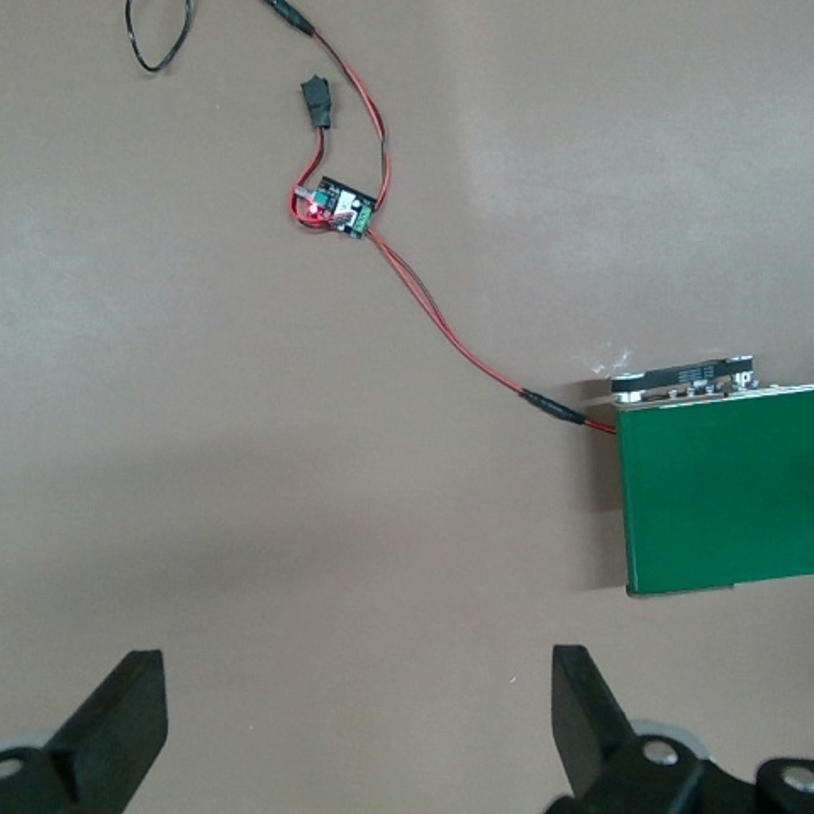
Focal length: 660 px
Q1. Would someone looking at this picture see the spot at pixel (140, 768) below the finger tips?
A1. yes

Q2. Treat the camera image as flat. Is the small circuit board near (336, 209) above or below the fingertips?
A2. above

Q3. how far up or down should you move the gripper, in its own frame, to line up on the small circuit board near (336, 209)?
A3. 7.7 in up

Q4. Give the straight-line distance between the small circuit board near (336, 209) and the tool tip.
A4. 17.4 in

